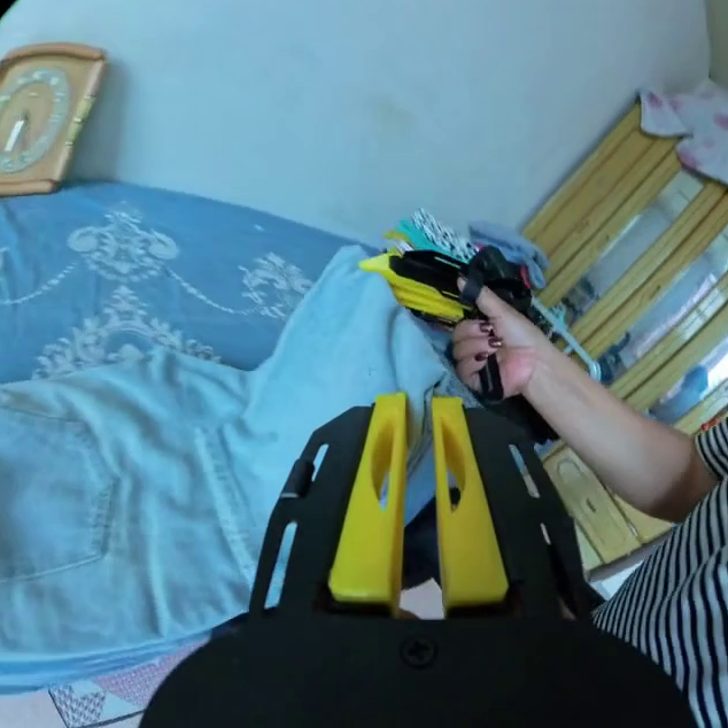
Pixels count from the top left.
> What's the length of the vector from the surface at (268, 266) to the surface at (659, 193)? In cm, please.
256 cm
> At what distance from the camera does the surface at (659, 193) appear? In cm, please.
150 cm
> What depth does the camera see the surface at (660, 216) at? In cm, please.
154 cm
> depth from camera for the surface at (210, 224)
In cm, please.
108 cm
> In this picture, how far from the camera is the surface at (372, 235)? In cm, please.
181 cm
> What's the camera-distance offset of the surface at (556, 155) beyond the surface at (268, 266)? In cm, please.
67 cm
